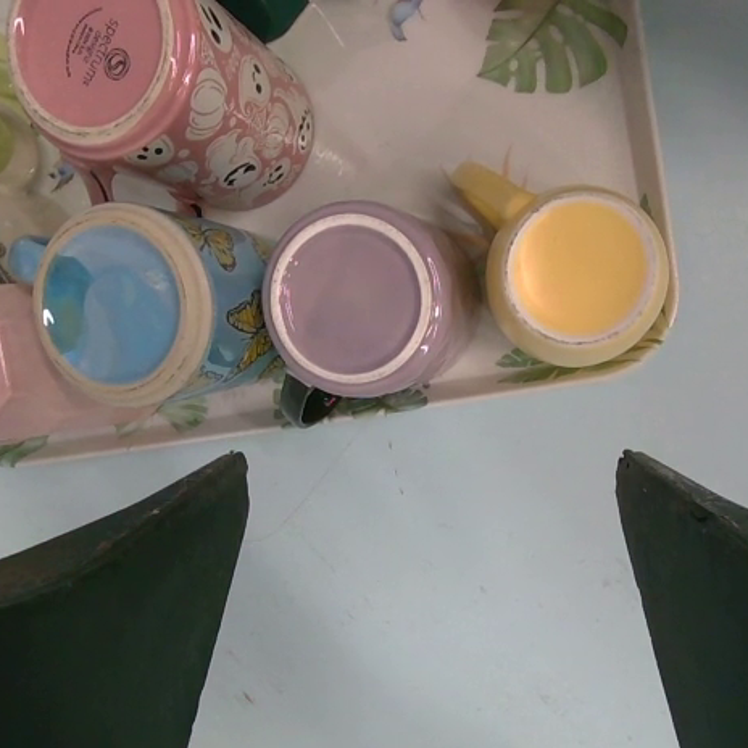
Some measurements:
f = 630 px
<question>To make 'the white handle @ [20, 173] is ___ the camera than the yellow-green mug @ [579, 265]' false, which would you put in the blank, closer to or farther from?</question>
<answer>Closer to</answer>
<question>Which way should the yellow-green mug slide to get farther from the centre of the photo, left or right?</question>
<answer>Right</answer>
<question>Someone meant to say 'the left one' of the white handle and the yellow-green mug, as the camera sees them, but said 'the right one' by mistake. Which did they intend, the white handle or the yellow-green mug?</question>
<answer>The white handle</answer>
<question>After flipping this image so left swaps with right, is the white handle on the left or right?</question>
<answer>Right</answer>
